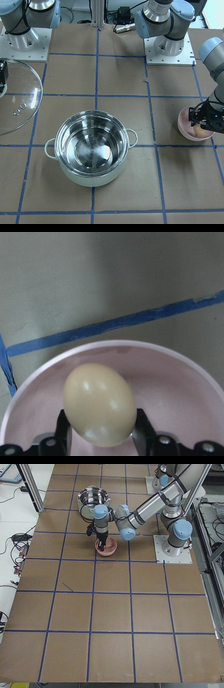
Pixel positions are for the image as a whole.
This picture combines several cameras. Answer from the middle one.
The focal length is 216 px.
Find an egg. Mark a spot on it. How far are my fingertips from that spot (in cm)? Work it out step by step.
Where the fingertips would meet: at (101, 422), depth ≈ 16.0 cm
Egg: at (99, 404), depth ≈ 13.3 cm
Forward = object depth - fingertip depth = 13.3 - 16.0 = -2.7 cm
Right of the fingertips ≈ -0.3 cm
Down from the fingertips ≈ -2.1 cm
Distance = √(forward² + right² + down²) = √((-2.7)² + (-0.3)² + (-2.1)²) = 3.4 cm
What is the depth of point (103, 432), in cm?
13.5
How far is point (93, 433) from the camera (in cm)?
13.5
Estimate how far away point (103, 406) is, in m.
0.13
